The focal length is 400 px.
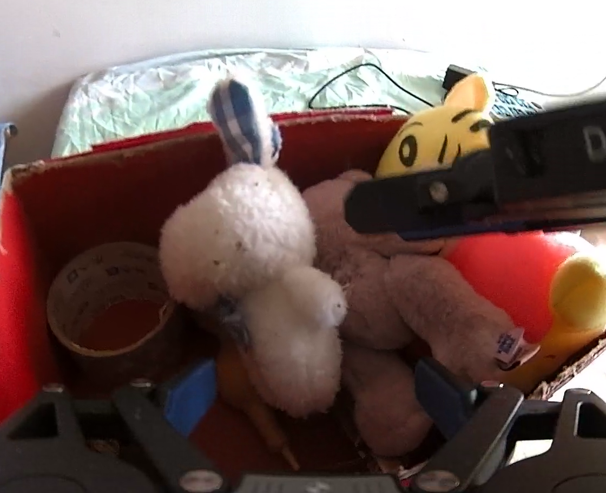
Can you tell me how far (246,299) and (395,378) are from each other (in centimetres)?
7.7

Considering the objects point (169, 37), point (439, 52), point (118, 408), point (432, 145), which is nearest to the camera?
point (118, 408)

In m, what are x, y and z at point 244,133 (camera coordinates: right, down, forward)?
(-0.028, -0.054, 0.187)

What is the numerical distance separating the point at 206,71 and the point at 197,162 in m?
0.361

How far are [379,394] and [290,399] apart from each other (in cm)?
4.1

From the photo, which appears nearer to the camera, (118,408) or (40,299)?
(118,408)

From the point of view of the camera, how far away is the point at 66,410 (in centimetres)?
7.7

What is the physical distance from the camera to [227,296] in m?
0.164

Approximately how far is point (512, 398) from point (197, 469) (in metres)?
0.075

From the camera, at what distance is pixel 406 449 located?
0.164 metres

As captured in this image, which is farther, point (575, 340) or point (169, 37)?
point (169, 37)

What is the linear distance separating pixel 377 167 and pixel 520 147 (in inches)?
7.00

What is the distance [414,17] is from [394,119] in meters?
0.512

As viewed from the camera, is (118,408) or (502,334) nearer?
(118,408)

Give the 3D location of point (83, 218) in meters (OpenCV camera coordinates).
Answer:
(-0.124, -0.017, 0.204)

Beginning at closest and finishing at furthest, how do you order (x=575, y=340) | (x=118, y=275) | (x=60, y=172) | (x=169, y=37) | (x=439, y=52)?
1. (x=575, y=340)
2. (x=60, y=172)
3. (x=118, y=275)
4. (x=169, y=37)
5. (x=439, y=52)

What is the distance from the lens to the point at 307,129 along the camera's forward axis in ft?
0.738

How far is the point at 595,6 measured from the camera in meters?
0.670

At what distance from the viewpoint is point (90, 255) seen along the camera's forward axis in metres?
0.222

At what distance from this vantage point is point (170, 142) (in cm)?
19.5

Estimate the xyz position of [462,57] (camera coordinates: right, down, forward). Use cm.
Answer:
(31.9, -38.8, 70.8)

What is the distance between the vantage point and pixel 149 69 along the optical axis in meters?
0.493

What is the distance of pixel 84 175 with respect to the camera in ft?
0.606
